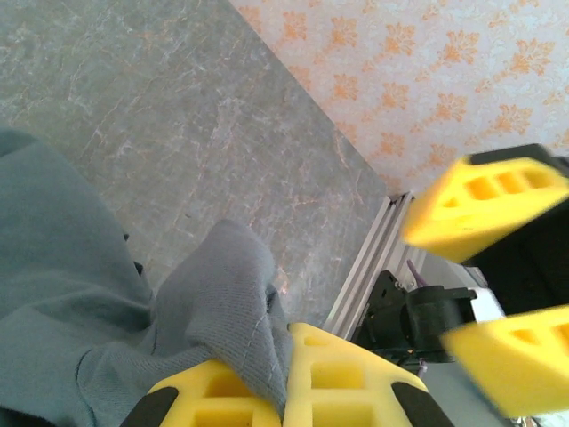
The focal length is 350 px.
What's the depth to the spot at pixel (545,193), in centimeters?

13.0 centimeters

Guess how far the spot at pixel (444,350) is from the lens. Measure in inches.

15.5 inches

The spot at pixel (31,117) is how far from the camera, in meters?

0.345 meters

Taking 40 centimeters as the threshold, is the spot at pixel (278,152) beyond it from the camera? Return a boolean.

True

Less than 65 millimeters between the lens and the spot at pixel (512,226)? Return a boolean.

False

